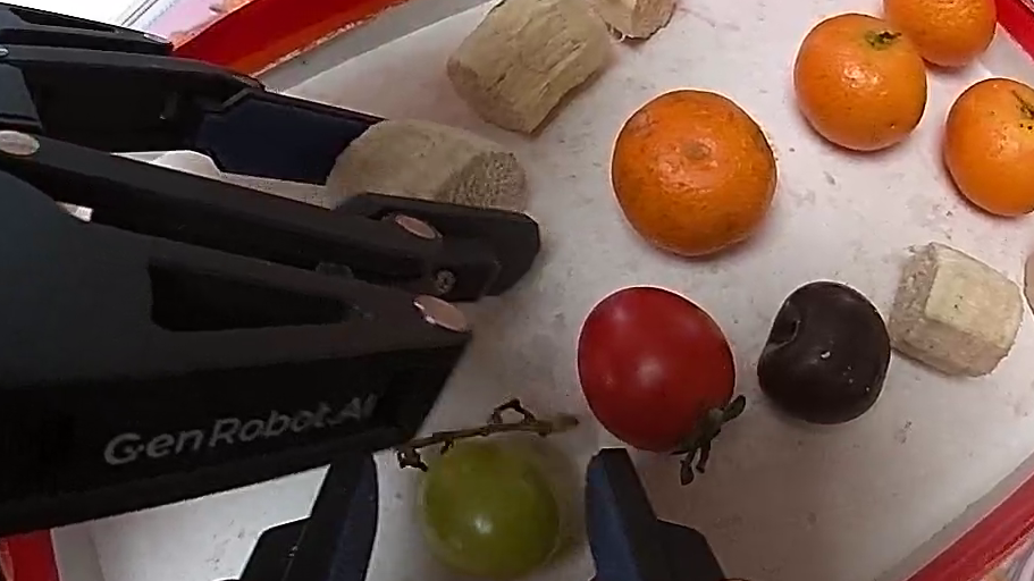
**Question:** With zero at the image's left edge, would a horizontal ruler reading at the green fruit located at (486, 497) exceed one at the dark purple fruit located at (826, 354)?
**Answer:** no

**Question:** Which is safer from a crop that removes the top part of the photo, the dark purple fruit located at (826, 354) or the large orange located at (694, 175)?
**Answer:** the dark purple fruit

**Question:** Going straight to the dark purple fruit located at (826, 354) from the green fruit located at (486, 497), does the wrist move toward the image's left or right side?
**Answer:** right

